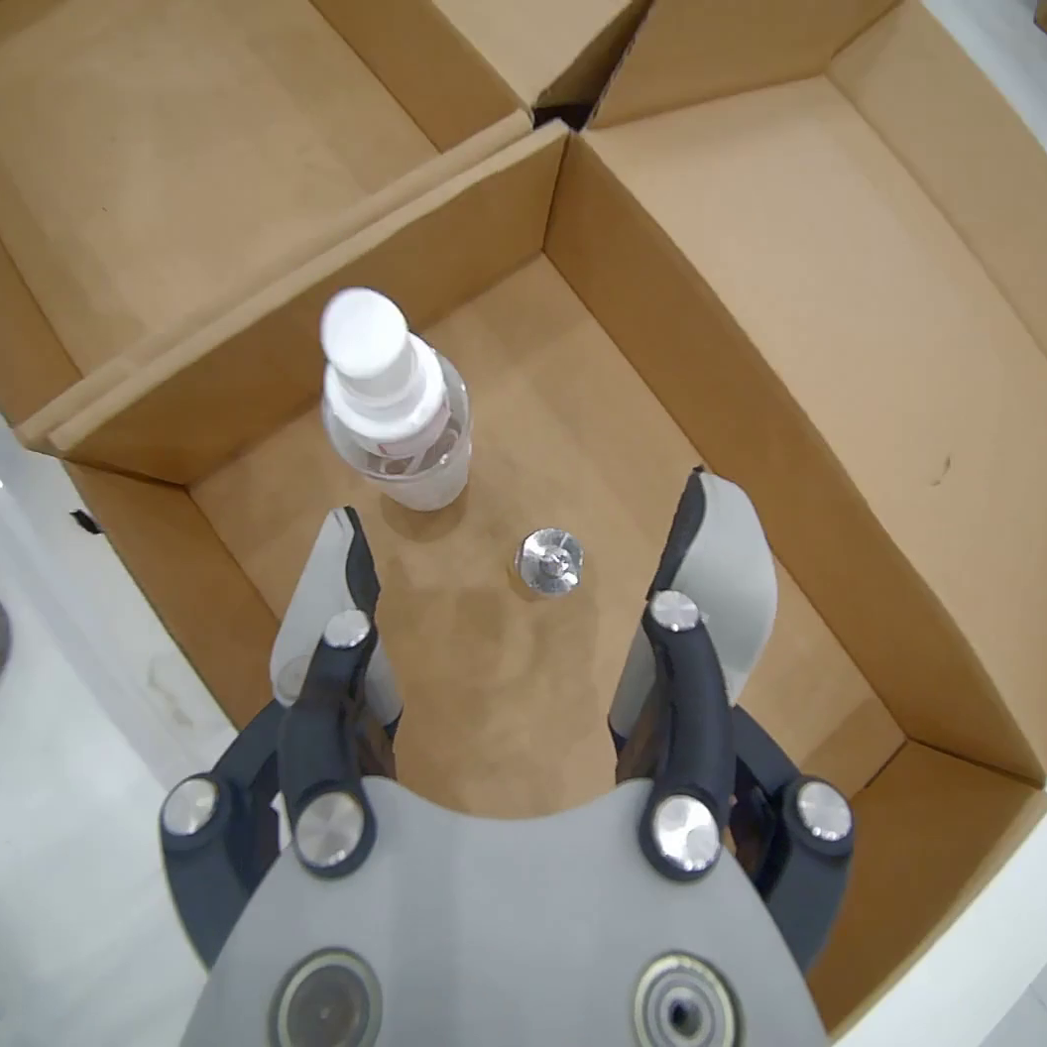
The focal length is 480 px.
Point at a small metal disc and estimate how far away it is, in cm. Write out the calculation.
Position in the image: (547, 561)
Opposite edges: (516, 556), (581, 566)
Span in the image = √((581 - 516)² + (566 - 556)²) = 66 px
True span ≈ 2.4 cm
Depth = focal length · true span / span in the image = 480 · 2.4 / 66 = 17.5 cm
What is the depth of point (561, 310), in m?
0.233
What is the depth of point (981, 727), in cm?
18.2
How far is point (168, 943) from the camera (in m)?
0.187
